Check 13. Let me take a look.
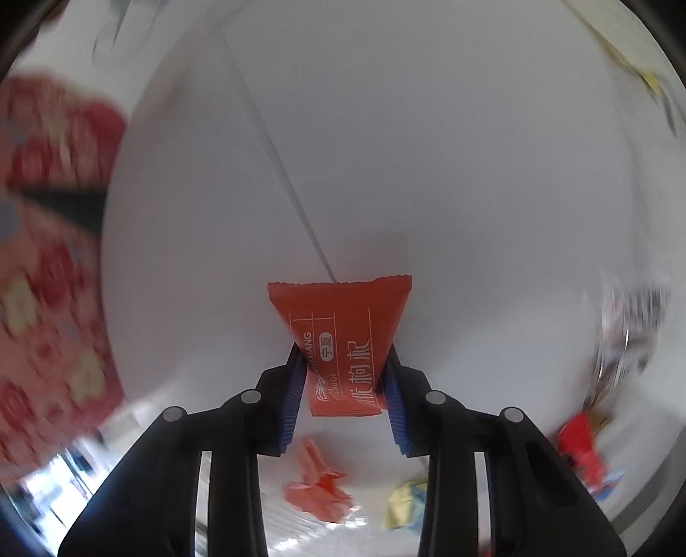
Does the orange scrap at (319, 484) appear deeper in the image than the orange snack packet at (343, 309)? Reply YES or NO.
YES
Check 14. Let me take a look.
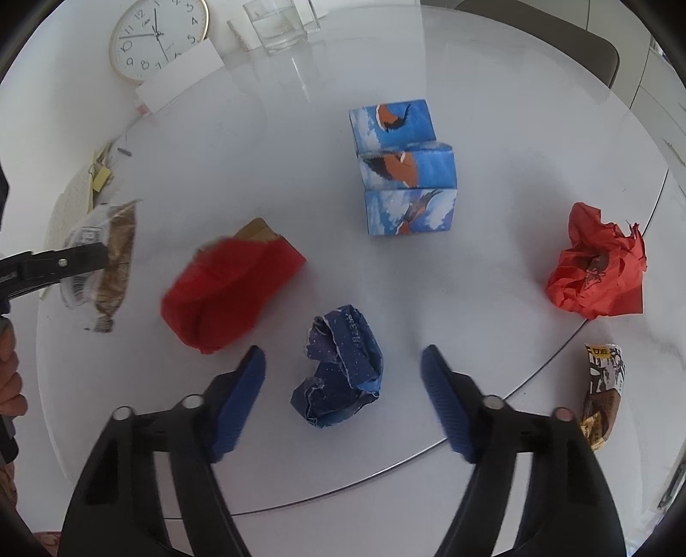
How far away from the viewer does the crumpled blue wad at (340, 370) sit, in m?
~0.104 m
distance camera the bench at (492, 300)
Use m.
~0.127 m
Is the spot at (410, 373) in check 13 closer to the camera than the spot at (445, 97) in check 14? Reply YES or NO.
YES
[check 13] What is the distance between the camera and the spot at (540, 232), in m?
~0.117 m
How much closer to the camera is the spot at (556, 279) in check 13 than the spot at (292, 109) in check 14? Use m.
0.109 m
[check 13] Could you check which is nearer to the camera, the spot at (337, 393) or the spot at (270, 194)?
the spot at (337, 393)
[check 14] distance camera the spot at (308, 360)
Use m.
~0.138 m
